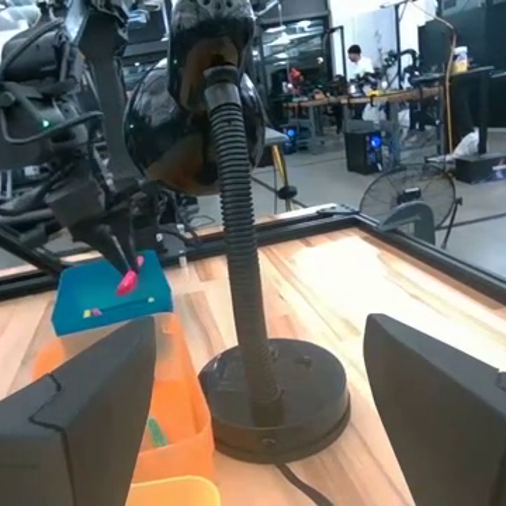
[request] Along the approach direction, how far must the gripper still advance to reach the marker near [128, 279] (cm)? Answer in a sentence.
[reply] The forward distance from the fingertips along the approach axis to the marker near [128, 279] is 39.2 centimeters.
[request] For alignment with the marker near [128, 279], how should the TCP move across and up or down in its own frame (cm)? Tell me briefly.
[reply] Go 11.8 centimeters to the left and 15.4 centimeters down.
